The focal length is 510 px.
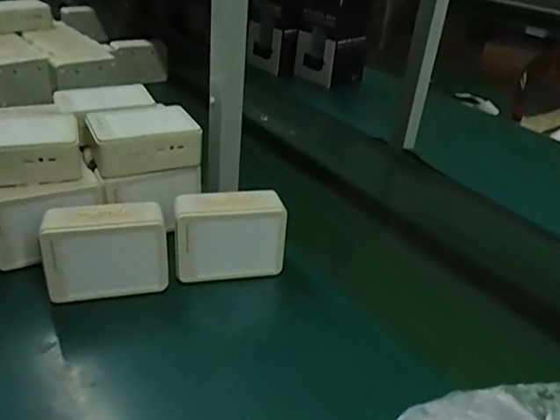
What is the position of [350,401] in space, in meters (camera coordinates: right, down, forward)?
(0.101, 0.274, 0.734)

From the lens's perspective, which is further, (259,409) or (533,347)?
(533,347)

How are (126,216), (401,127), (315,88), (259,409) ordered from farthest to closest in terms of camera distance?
(315,88)
(401,127)
(259,409)
(126,216)

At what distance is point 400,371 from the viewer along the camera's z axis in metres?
0.76

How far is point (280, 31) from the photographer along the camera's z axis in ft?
4.24

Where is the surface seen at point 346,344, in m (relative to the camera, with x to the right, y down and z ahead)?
(0.093, 0.189, 0.723)

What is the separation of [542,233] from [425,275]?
0.20 meters

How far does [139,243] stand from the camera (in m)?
0.61

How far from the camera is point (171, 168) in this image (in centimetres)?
69.5

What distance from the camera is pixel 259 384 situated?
25.96 inches

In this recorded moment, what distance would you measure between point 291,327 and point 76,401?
0.893 feet

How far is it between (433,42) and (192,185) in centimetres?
52.5

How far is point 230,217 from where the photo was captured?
0.61 m

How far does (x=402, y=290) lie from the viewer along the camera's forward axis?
75.1 cm

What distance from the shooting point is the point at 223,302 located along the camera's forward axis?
63.7cm

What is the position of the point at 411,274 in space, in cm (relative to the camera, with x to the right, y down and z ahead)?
(19.2, 9.5, 75.1)

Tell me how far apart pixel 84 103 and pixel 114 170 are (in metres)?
0.13

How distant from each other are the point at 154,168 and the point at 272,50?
2.433ft

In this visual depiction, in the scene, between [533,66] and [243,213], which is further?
[533,66]

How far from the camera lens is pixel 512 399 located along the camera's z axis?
464 millimetres

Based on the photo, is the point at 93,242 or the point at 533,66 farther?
the point at 533,66

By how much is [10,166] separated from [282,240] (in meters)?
0.35

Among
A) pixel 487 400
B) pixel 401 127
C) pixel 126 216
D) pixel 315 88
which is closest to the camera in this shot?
pixel 487 400
